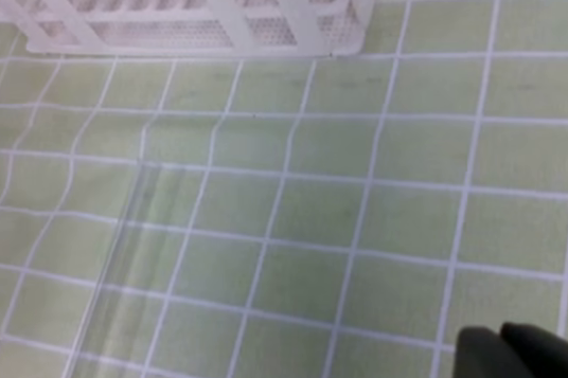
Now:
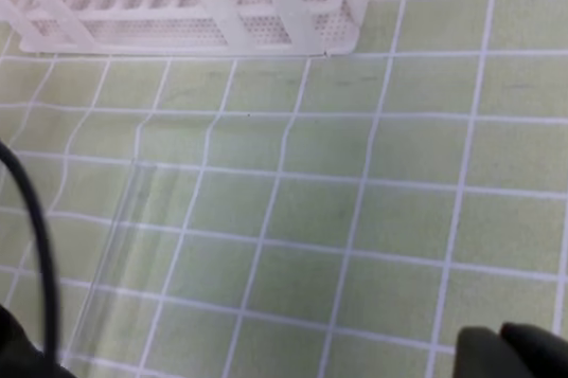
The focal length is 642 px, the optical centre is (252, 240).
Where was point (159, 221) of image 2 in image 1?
[164, 221]
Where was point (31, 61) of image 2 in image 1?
[37, 62]
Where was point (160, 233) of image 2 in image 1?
[165, 233]
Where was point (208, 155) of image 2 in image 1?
[213, 155]
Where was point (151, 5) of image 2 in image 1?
[157, 7]
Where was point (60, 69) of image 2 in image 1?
[67, 70]
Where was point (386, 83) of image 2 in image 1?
[391, 84]
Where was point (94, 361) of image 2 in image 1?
[100, 360]
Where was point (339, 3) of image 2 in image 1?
[345, 5]
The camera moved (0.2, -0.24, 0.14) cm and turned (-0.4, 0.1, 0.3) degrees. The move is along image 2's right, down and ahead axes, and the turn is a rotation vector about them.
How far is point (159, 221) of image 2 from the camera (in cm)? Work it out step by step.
In image 1: (164, 221)
Lens distortion: small
Corrected for the turn = (164, 221) rotated by (0.4, -0.1, -0.3) degrees = (163, 217)
Parallax in x = 163 - 159 = 4 px, too small to triangulate
Depth by eye ≈ 36.4 cm
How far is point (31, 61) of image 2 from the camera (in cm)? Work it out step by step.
In image 1: (37, 62)
Lens distortion: small
Corrected for the turn = (37, 62) rotated by (0.4, -0.1, -0.3) degrees = (34, 58)
Parallax in x = 34 - 31 = 3 px, too small to triangulate
Depth by eye ≈ 45.7 cm
